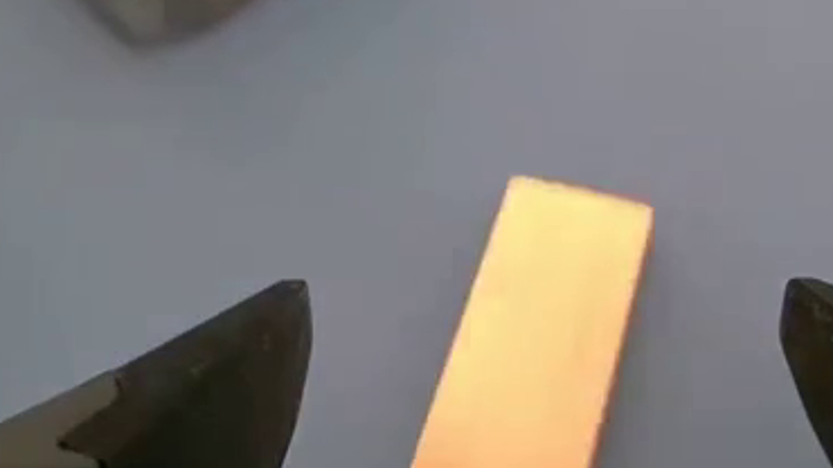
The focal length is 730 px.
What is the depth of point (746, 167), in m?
0.16
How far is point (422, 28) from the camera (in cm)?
19.1
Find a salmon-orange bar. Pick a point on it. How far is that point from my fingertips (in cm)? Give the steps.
Where the fingertips would meet: at (542, 310), depth ≈ 10.9 cm
Salmon-orange bar: at (536, 352), depth ≈ 13.0 cm
Forward = object depth - fingertip depth = 13.0 - 10.9 = 2.1 cm
Right of the fingertips ≈ 0.1 cm
Down from the fingertips ≈ 1.1 cm
Total distance = sqrt(forward^2 + right^2 + down^2) = sqrt(2.1^2 + 0.1^2 + 1.1^2) = 2.4 cm
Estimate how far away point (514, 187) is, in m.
0.15
